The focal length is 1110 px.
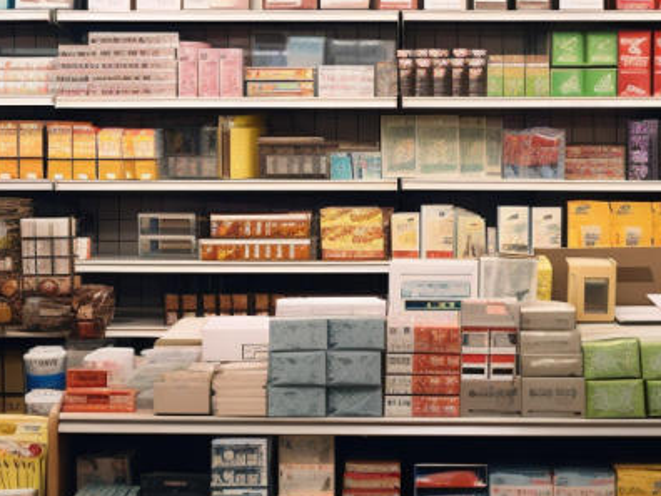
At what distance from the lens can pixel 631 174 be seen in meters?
5.71

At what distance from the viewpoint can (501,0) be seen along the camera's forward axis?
18.7 ft

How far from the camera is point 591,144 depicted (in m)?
6.19

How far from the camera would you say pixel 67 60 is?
19.1ft

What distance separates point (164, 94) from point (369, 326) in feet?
9.30

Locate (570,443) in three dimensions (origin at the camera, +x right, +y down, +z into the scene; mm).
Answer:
(818, 667, 3724)

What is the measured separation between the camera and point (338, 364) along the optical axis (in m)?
3.35

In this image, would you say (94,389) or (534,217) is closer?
(94,389)

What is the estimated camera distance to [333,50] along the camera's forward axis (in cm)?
588

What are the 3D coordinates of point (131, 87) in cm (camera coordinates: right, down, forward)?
(-103, -83, 582)

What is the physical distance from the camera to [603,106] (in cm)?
566

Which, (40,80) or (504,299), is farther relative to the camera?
(40,80)

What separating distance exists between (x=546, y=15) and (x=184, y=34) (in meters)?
2.04

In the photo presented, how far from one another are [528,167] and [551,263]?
168 cm

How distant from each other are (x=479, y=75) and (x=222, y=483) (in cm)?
302

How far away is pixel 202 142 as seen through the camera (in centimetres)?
593

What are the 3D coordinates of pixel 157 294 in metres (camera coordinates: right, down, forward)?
(-0.99, 0.27, 6.44)

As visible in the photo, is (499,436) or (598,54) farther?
(598,54)

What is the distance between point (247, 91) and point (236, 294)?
1081mm

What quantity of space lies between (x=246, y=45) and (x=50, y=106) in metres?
1.16

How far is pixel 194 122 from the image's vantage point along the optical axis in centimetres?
638
